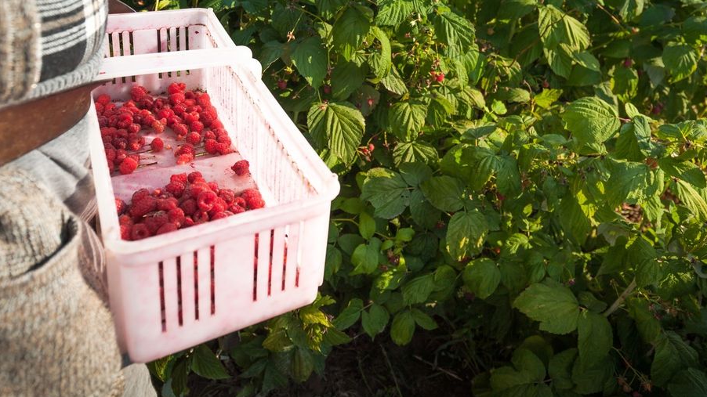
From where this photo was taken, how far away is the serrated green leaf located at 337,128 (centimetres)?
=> 107.6 centimetres
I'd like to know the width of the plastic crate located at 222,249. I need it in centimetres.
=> 20.9 centimetres
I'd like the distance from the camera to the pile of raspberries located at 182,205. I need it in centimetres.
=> 82.1 centimetres
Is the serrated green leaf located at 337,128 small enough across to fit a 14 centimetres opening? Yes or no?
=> yes
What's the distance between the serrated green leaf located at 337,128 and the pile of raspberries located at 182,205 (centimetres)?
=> 30.7 centimetres
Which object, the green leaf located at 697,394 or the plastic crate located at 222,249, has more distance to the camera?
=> the green leaf
